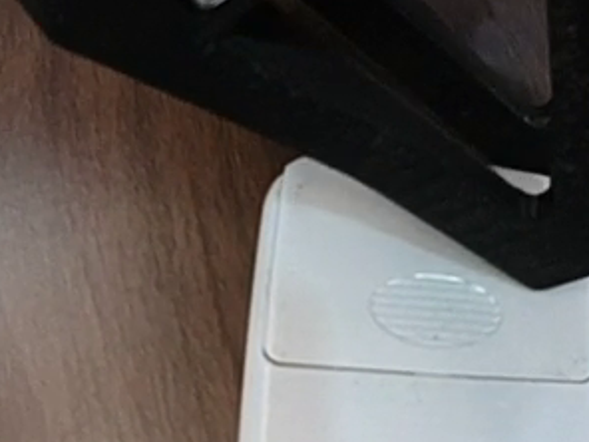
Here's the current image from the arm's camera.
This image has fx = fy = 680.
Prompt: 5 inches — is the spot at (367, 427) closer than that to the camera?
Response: Yes.

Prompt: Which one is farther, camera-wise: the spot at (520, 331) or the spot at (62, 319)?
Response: The spot at (62, 319).

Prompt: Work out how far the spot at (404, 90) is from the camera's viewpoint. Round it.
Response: Approximately 4 inches.

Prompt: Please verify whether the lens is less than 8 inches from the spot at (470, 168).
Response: Yes.

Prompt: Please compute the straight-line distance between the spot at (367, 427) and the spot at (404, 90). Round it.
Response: Approximately 2 inches.

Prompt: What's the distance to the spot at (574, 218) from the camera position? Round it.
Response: Approximately 3 inches.

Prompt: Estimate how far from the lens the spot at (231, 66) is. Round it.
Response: Approximately 3 inches.

